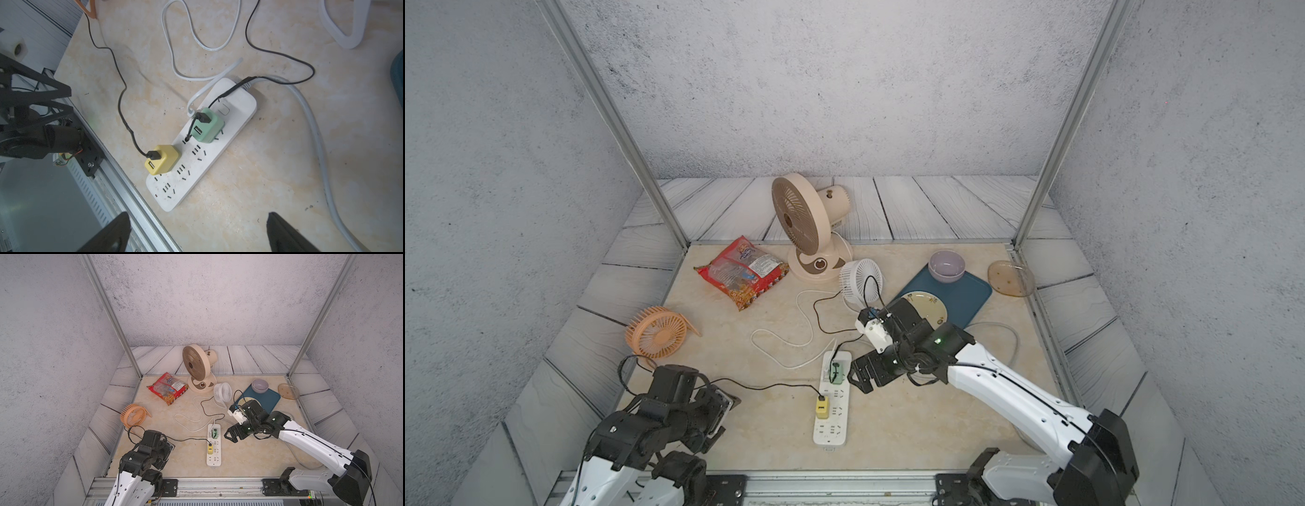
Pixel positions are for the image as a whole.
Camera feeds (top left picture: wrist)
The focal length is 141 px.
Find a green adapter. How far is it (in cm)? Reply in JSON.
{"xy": [209, 127], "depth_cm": 17.9}
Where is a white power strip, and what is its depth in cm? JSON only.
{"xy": [210, 151], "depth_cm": 21.8}
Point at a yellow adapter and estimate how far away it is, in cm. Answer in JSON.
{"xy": [163, 159], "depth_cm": 19.7}
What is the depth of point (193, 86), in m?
0.270
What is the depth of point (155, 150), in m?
0.201
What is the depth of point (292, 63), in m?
0.210
